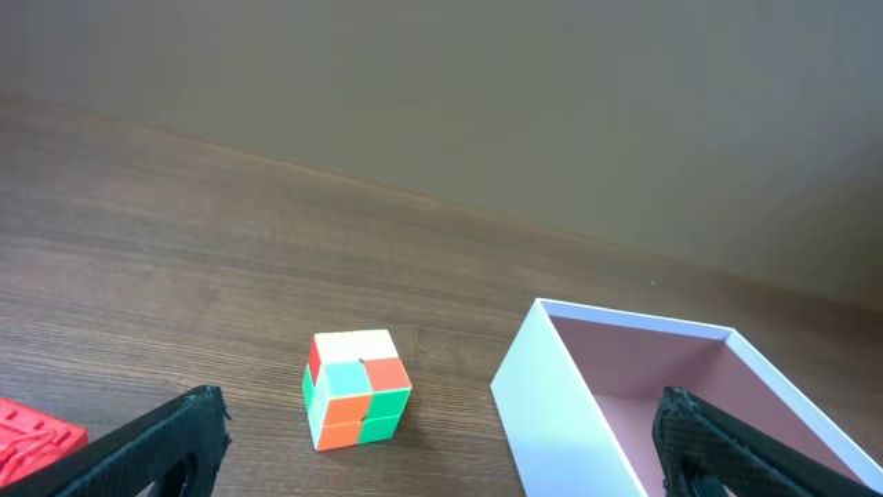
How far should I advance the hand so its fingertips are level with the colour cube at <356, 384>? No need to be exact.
12 cm
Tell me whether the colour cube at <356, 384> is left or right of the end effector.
left
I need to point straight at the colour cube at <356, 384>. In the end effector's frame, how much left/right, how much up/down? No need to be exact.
5 cm left, 11 cm down
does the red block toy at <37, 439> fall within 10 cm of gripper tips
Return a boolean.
false
